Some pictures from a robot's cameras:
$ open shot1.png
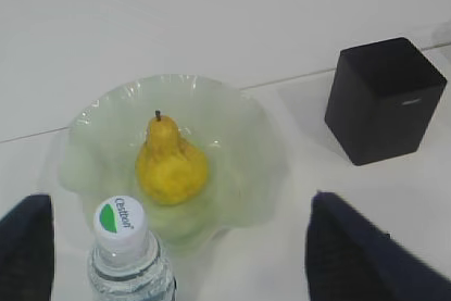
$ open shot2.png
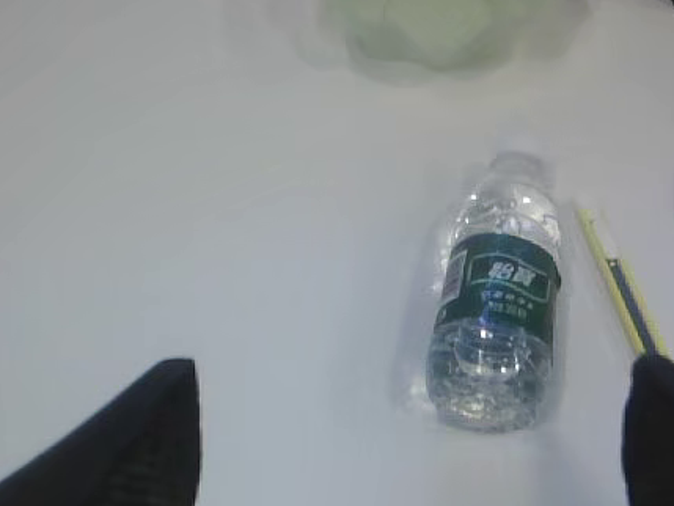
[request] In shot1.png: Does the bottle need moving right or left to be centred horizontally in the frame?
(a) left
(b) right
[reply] b
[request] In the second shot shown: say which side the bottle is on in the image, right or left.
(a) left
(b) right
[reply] b
